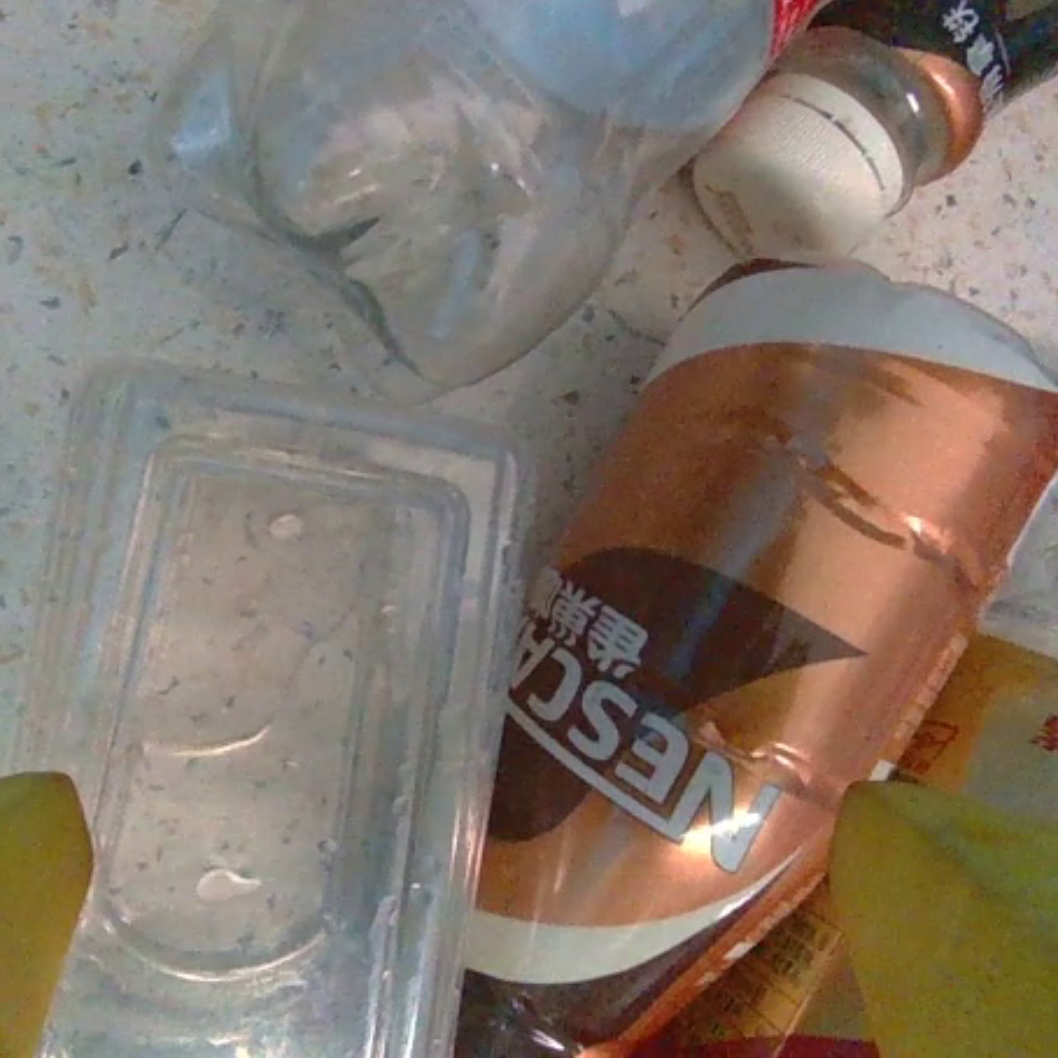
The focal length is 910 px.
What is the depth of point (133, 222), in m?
0.148
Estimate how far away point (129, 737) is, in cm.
14.9
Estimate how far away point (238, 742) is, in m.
0.153
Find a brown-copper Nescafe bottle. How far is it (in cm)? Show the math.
Location: (833, 462)
Edge pixels: (538, 583), (874, 770)
Apparent size = √((874 - 538)² + (770 - 583)²) = 385 px
Real size ≈ 5.0 cm
Distance = focal length · real size / apparent size = 910 · 5.0 / 385 = 11.8 cm
